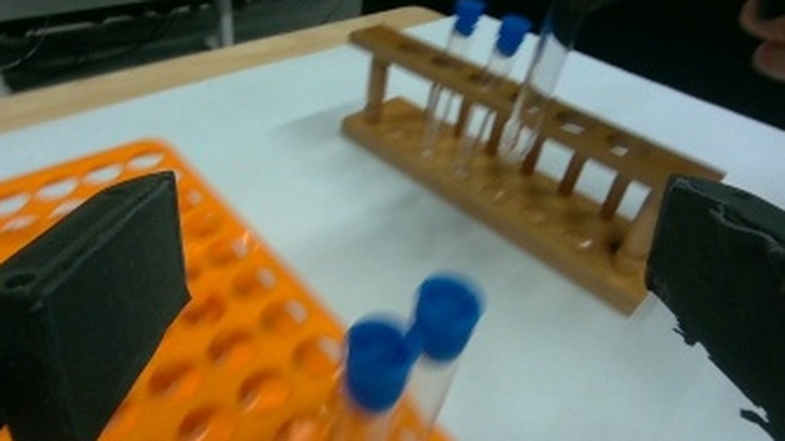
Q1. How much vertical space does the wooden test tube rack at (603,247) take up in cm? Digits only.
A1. 8.5

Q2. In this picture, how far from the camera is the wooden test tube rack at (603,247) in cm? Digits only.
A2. 30.8

